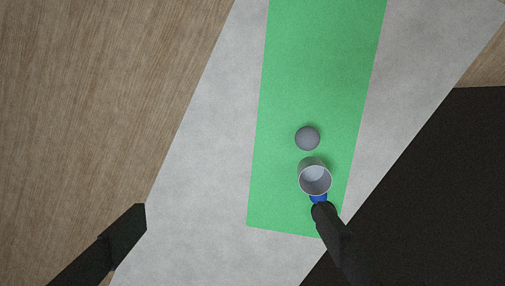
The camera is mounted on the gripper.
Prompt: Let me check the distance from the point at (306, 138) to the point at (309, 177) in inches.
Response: 4.8

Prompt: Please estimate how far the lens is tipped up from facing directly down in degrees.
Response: 15

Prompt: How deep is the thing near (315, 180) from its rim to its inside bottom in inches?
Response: 2.9

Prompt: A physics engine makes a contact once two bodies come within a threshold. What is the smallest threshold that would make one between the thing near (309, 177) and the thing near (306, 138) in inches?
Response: 0.8

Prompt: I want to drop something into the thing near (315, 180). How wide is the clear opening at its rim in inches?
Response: 2.7

